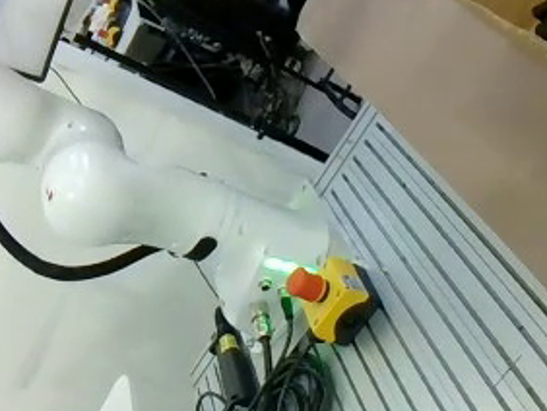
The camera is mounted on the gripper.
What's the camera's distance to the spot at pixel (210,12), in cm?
~288.4 cm.
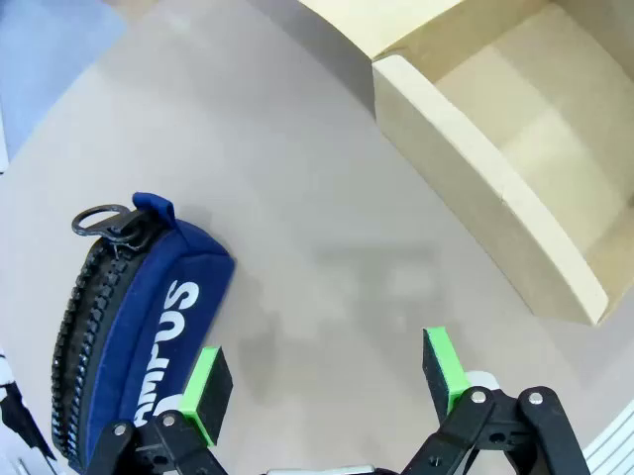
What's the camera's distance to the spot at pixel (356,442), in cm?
~23.4 cm.
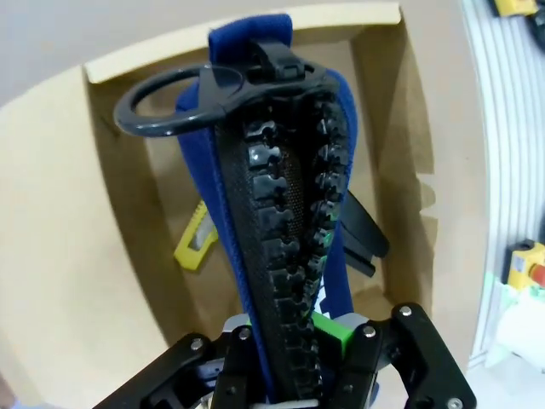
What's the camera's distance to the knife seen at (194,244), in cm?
~23.8 cm.
